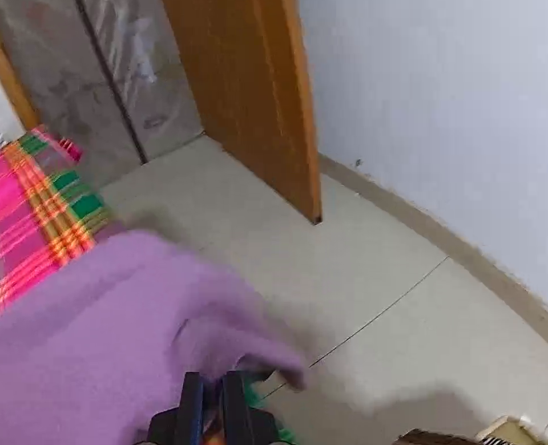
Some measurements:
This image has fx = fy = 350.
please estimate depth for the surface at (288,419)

76.3 cm.

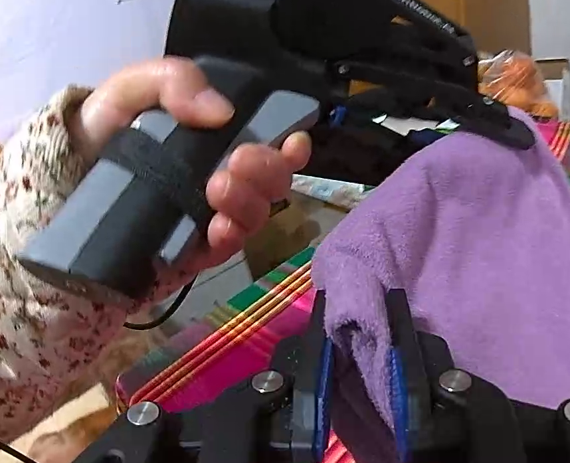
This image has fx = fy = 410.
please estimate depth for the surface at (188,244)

12.3 cm.

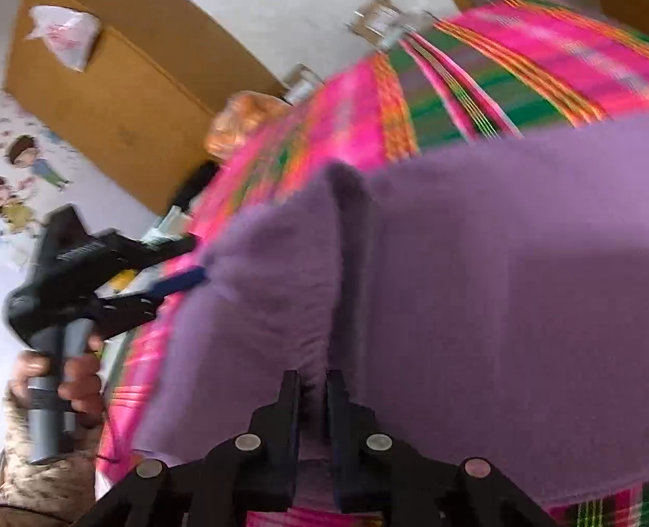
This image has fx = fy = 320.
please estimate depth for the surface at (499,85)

24.3 cm.

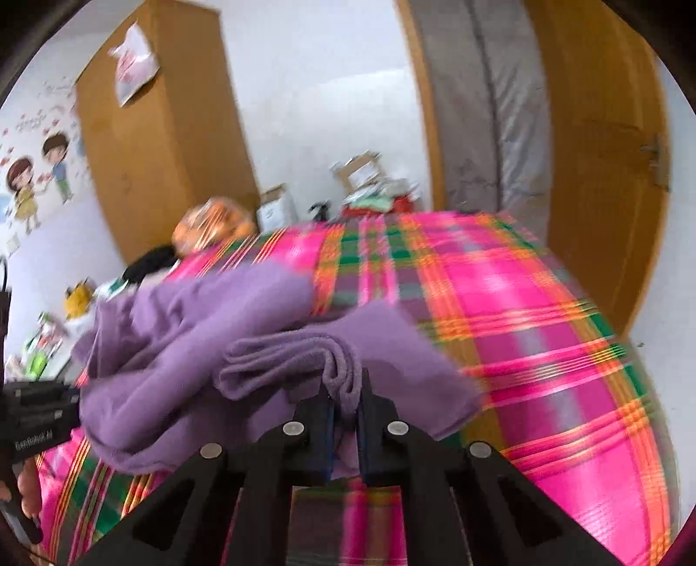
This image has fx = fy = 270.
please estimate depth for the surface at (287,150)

124.6 cm.

